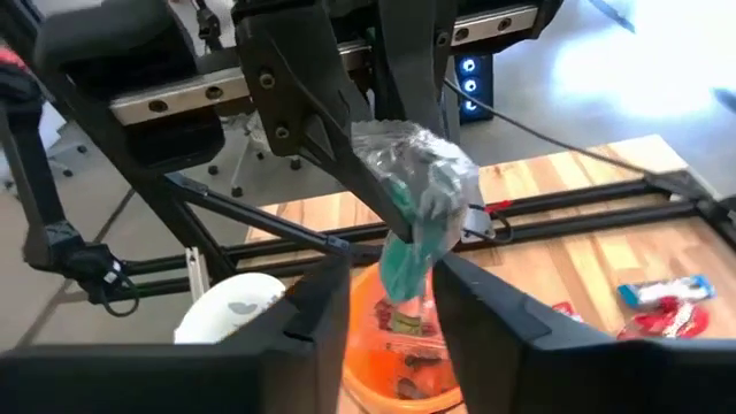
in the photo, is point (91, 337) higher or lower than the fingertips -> lower
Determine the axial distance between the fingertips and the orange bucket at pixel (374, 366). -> 25.0 cm
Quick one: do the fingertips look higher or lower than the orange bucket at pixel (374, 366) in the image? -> higher
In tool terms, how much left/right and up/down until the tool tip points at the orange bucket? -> 0.1 cm left, 27.9 cm down
